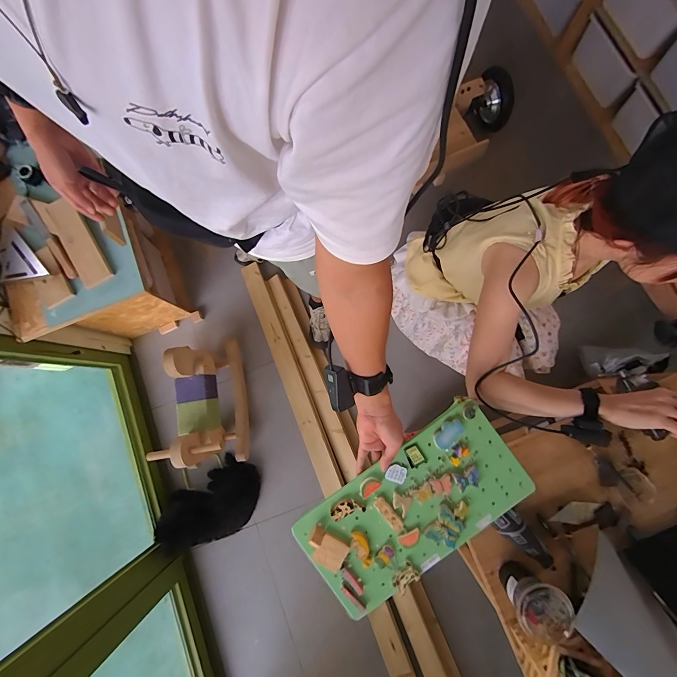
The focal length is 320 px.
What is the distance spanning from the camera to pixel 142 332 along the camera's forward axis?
1.448 meters

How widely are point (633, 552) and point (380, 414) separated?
2.137ft

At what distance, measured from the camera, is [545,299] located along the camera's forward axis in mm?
722

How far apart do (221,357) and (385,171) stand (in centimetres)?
133.7

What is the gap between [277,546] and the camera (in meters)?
1.358

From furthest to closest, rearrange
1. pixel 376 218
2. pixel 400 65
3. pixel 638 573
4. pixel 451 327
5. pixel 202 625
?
1. pixel 202 625
2. pixel 451 327
3. pixel 638 573
4. pixel 376 218
5. pixel 400 65

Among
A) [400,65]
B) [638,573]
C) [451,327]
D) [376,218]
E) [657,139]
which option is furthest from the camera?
[451,327]

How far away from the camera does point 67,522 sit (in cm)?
141.0

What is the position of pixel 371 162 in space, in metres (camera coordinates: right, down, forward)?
(0.020, -0.108, 0.196)

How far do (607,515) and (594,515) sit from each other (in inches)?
1.06

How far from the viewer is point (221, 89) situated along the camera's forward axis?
179mm

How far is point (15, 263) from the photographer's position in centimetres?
94.8

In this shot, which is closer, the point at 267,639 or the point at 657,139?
the point at 657,139

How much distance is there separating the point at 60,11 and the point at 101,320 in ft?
4.225

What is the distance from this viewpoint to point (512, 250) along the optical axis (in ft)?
2.023

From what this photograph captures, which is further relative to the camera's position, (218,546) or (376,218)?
(218,546)

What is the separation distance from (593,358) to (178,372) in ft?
5.157

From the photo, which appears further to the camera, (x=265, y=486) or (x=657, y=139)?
(x=265, y=486)

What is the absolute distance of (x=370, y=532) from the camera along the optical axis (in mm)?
562

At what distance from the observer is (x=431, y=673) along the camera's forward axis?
1.162 meters

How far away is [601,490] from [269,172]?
0.913 meters

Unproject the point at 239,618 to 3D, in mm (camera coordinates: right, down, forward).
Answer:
(-394, 1109, 1265)

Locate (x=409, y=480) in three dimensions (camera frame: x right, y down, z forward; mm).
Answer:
(126, 251, 565)
